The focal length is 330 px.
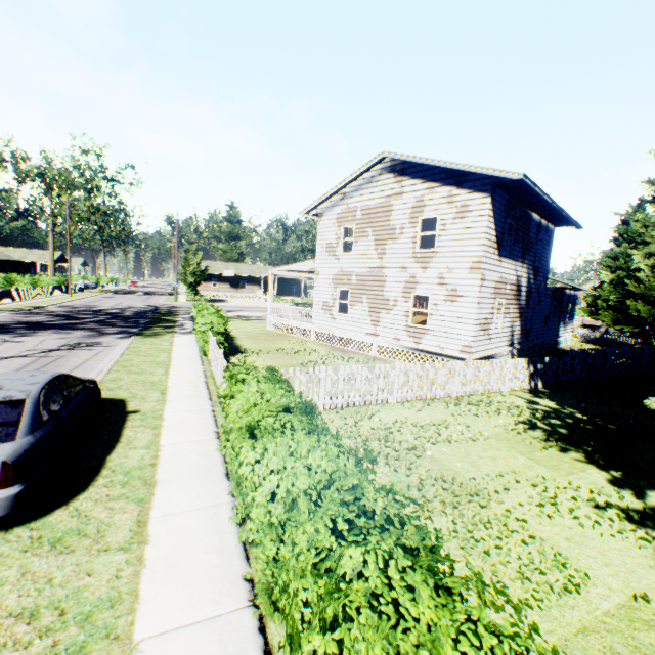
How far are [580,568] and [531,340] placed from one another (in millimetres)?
17965

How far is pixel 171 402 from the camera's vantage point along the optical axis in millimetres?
8969

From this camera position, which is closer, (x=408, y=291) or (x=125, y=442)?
(x=125, y=442)

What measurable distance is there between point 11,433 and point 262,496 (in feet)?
13.1

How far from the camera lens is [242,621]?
334cm

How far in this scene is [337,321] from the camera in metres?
19.4

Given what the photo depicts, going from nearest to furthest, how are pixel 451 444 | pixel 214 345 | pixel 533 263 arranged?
1. pixel 451 444
2. pixel 214 345
3. pixel 533 263

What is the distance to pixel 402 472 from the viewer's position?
6465 millimetres

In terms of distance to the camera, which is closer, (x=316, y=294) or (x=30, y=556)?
(x=30, y=556)

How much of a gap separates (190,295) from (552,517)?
4781cm

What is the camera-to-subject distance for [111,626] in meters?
3.20

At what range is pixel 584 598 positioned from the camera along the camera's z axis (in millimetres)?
3971

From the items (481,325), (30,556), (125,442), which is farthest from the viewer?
(481,325)

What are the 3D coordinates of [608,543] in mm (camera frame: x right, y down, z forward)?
(4199, 3235, 4895)

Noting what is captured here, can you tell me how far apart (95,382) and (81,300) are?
130 ft

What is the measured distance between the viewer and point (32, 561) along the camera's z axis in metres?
3.85

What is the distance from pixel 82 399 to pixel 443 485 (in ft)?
23.8

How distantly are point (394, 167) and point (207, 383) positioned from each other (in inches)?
520

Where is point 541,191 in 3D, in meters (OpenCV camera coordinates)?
(8.69, -5.50, 13.27)

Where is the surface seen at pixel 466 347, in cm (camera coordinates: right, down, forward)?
(588, 85, 1388)

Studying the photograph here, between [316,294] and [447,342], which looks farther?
[316,294]

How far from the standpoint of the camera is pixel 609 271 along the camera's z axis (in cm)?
4084

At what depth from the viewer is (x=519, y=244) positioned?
52.5 ft
